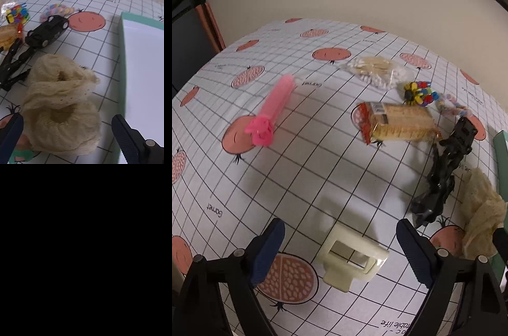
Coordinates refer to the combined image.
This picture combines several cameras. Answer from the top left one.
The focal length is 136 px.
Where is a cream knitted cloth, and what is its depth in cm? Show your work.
Pixel: (62, 110)
Edge pixels: (22, 101), (97, 109)
Span in pixels = √((97 − 22)² + (109 − 101)²) = 75 px
Physical span ≈ 7.3 cm
Distance from the camera = focal length × physical span / span in pixels = 136 × 7.3 / 75 = 13.2 cm
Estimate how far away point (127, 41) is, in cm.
20.2
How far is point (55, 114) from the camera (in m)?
0.123
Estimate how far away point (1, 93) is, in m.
0.172
